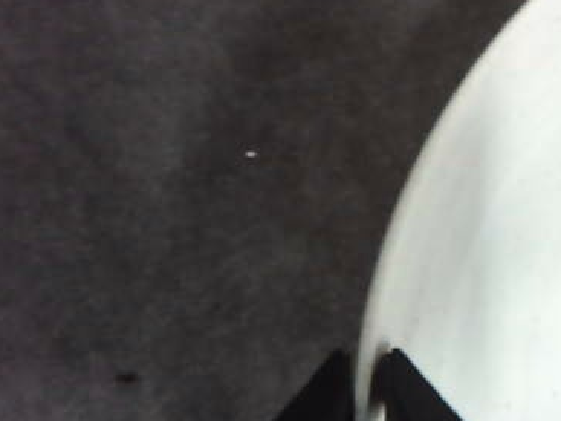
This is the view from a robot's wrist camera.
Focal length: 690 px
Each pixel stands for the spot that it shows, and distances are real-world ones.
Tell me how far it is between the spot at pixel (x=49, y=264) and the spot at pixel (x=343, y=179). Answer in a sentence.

A string stretched from the spot at pixel (x=49, y=264) to the spot at pixel (x=343, y=179) would measure 2.2 inches.

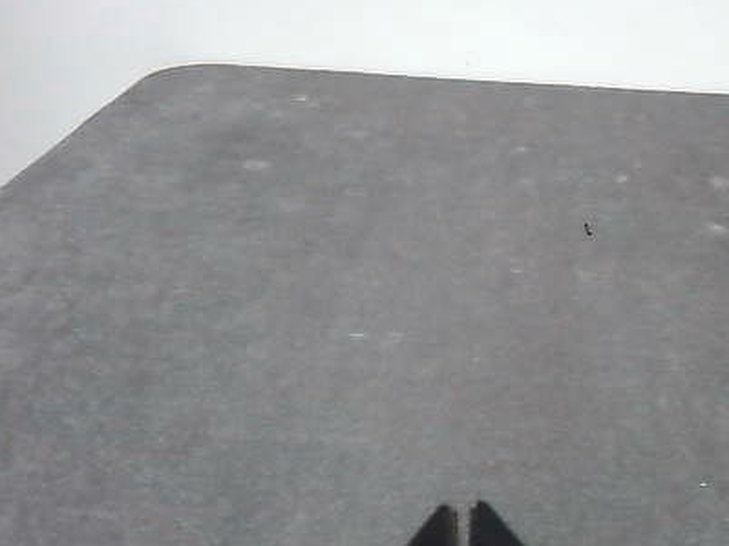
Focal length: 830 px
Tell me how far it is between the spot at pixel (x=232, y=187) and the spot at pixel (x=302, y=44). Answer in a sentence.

A string stretched from the spot at pixel (x=232, y=187) to the spot at pixel (x=302, y=44) would measure 9.3 inches.

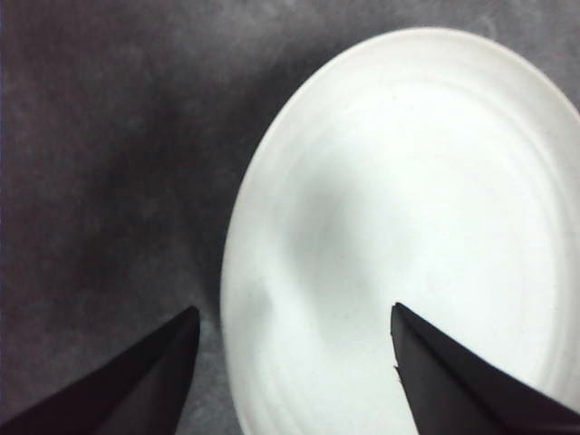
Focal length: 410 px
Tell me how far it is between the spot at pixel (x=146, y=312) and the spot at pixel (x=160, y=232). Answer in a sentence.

A string stretched from the spot at pixel (x=146, y=312) to the spot at pixel (x=160, y=232) would measure 1.2 inches.

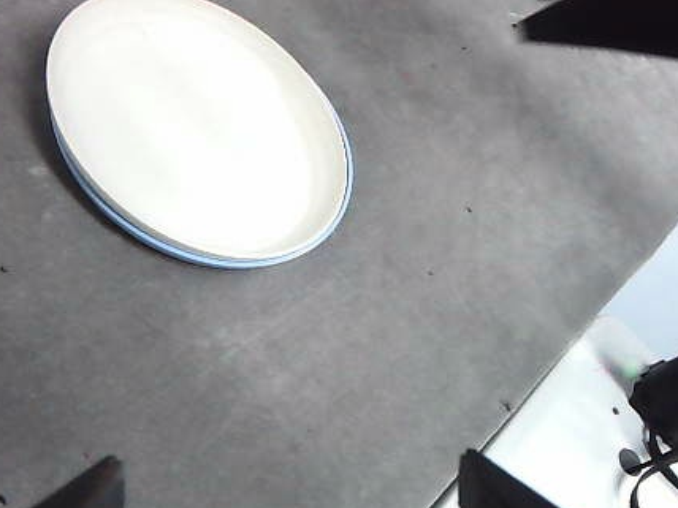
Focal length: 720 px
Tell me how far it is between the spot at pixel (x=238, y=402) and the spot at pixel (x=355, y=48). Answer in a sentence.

A string stretched from the spot at pixel (x=238, y=402) to the spot at pixel (x=355, y=48) would measure 13.4 inches.

